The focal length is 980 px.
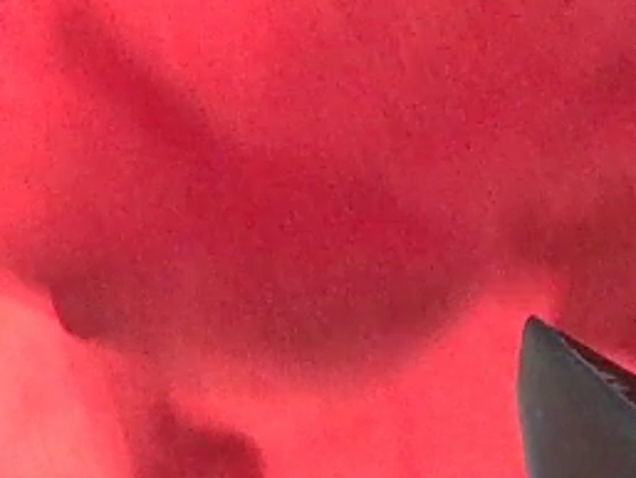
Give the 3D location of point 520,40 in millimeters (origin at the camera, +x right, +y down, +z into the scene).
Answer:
(28, -27, 136)

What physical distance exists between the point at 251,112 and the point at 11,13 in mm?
40

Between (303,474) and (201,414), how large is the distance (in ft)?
0.073

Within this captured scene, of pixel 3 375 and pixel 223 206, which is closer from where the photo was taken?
pixel 223 206

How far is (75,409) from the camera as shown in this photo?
0.173 meters

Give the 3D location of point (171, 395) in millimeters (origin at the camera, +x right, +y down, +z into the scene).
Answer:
(-26, 27, 169)

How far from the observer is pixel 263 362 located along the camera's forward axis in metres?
0.162

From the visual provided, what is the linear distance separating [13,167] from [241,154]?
0.124ft

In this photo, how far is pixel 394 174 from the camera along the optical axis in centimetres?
14.6

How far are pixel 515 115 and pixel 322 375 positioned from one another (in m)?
0.054

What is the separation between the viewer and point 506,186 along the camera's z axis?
146 millimetres

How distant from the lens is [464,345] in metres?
0.160

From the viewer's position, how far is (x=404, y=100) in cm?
14.2

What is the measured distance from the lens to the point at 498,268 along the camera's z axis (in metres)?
0.152

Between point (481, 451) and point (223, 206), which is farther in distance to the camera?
point (481, 451)

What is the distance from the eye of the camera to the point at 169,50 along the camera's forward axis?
0.474 feet

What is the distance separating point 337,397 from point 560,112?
0.061 metres

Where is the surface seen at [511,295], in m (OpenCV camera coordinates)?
(0.030, 0.009, 0.154)

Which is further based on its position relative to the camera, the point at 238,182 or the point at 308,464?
the point at 308,464

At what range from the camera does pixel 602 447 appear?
4.44 inches

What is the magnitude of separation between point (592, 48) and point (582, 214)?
2.5 centimetres
